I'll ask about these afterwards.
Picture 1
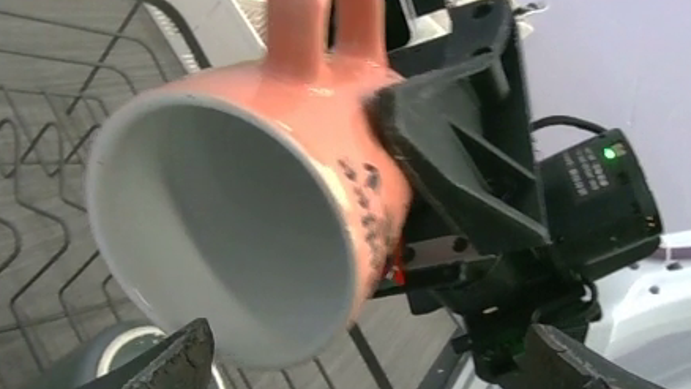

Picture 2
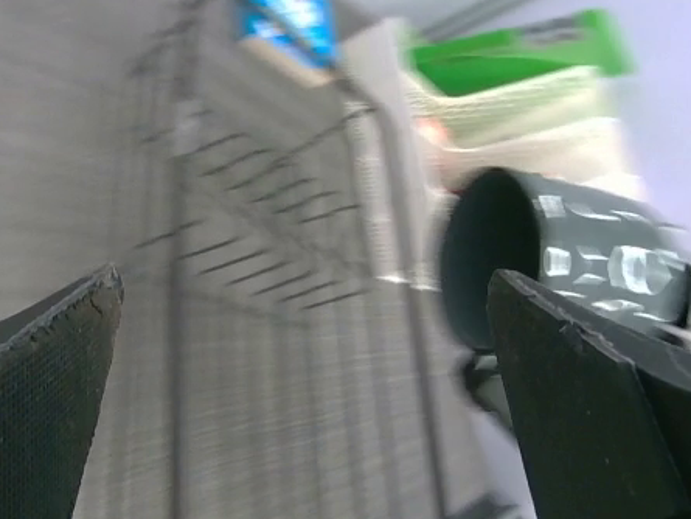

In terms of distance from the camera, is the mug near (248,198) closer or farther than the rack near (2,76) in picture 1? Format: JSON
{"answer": "closer"}
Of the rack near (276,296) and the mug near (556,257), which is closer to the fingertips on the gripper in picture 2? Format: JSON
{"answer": "mug"}
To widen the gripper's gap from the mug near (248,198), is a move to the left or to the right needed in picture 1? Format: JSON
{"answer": "right"}
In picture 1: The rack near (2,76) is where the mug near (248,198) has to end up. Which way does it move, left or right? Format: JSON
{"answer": "left"}
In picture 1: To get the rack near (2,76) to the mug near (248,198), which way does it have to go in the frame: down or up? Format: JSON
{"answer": "down"}
